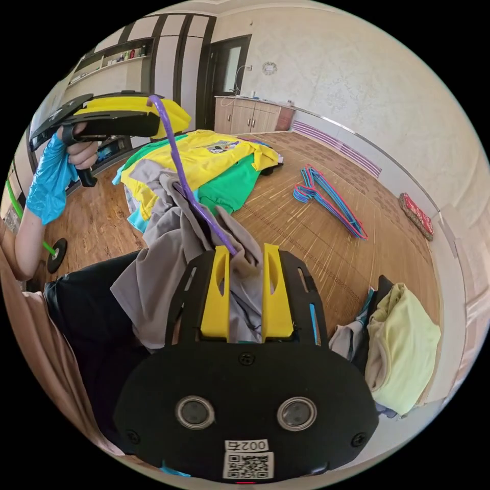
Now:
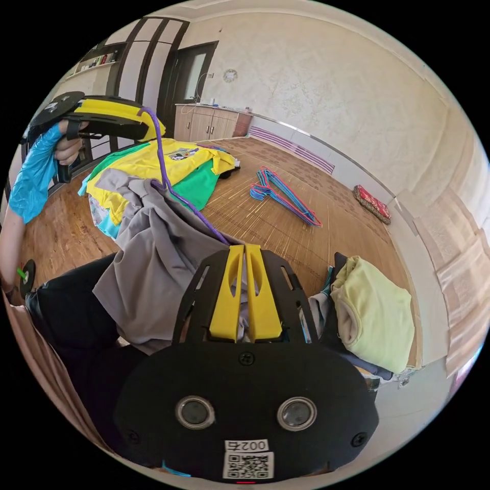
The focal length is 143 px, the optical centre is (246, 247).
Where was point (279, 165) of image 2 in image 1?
[324, 164]
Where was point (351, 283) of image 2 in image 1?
[393, 320]
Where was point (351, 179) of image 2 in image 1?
[397, 186]
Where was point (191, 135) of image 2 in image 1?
[232, 127]
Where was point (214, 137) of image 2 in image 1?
[256, 130]
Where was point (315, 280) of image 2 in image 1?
[353, 304]
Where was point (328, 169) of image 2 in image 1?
[374, 172]
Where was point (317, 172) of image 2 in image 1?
[364, 175]
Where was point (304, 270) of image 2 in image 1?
[344, 291]
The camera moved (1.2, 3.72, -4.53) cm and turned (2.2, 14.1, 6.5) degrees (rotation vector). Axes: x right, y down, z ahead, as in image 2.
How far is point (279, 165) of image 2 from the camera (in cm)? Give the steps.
Match in image 1: (324, 164)
Lens distortion: too large to triangulate
Depth by eye ≈ 117.6 cm
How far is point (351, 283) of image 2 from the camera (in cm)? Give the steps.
Match in image 1: (393, 320)
Lens distortion: too large to triangulate
Depth by eye ≈ 26.7 cm
